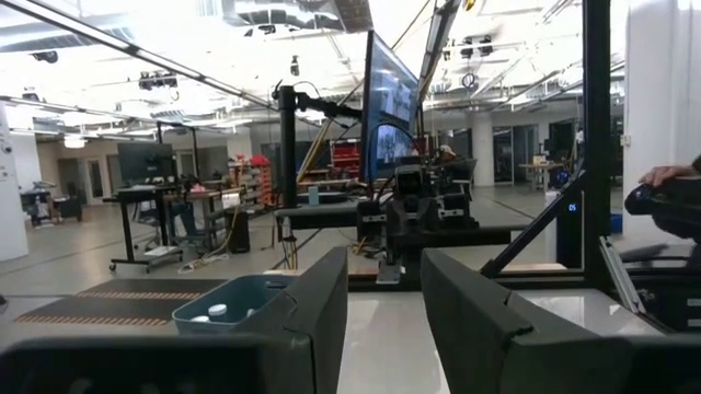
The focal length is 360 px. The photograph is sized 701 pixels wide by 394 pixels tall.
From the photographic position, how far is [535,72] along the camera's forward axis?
417.8cm

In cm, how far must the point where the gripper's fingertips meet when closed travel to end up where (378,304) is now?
45.6

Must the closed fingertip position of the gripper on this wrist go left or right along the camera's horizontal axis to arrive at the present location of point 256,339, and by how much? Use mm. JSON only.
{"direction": "left", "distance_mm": 20}

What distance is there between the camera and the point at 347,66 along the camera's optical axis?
13.929 feet

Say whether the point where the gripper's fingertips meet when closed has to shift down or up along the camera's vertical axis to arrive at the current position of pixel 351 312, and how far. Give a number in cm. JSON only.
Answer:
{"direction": "down", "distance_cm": 14.8}

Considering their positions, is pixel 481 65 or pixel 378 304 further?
pixel 481 65

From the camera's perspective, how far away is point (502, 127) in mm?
4223

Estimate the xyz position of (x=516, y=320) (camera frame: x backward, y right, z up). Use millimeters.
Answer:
(-63, 29, -21)

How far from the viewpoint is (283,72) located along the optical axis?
14.117ft

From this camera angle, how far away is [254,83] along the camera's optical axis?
14.626 feet

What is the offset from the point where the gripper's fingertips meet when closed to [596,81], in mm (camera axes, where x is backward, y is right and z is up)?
(-500, 412, 226)

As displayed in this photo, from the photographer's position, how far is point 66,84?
168.67 inches

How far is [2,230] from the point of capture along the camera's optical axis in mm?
3691

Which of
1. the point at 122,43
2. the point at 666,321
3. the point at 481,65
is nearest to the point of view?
the point at 666,321

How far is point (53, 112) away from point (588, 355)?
5.879m

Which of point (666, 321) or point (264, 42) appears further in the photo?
point (264, 42)

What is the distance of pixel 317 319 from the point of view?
0.063 m

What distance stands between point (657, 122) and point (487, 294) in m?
3.913

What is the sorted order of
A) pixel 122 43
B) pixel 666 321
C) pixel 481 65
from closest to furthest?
pixel 666 321 < pixel 122 43 < pixel 481 65

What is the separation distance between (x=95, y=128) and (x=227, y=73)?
1930 millimetres

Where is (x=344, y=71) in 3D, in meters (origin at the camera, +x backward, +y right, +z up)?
(-4.279, -0.110, 1.554)

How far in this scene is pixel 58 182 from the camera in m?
4.504

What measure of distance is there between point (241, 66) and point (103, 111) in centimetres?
188.1

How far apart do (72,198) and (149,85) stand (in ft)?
5.742

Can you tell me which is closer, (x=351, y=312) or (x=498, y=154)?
(x=351, y=312)

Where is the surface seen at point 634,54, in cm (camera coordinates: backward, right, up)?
(-306.7, 245.8, 127.9)

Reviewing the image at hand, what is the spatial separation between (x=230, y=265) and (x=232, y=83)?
8.255ft
